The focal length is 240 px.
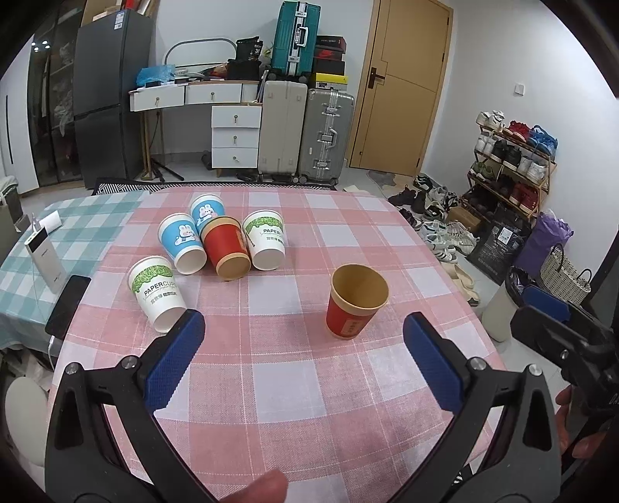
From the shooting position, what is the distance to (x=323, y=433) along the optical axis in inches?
7.70

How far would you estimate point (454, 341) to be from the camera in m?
0.307

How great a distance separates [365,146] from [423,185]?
740mm

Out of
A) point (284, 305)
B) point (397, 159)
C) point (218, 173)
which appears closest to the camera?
point (284, 305)

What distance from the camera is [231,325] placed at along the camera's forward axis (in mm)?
295

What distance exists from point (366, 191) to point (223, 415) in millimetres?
1948

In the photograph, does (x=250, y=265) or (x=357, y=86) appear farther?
(x=357, y=86)

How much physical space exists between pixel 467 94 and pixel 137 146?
3.228m

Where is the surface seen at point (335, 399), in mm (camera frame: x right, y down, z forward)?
(37, 180, 231)

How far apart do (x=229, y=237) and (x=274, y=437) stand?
280 mm

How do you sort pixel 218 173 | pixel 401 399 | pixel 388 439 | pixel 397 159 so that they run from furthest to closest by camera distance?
pixel 397 159 > pixel 218 173 > pixel 401 399 > pixel 388 439

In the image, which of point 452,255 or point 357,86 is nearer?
point 452,255

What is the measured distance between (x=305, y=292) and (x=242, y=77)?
1.611 m

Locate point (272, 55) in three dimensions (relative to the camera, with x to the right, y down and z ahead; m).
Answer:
(-0.217, -1.342, 1.295)

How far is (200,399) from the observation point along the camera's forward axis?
0.206 meters

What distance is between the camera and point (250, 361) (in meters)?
0.259

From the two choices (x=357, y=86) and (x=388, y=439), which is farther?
(x=357, y=86)

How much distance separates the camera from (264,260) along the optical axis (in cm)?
36.9

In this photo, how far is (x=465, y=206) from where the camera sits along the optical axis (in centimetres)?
170.8

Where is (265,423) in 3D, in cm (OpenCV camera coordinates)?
(-4.0, 19.2, 19.8)

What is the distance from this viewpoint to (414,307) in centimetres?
36.1

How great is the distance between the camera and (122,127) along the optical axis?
1217 millimetres

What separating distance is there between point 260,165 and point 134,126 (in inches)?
44.29
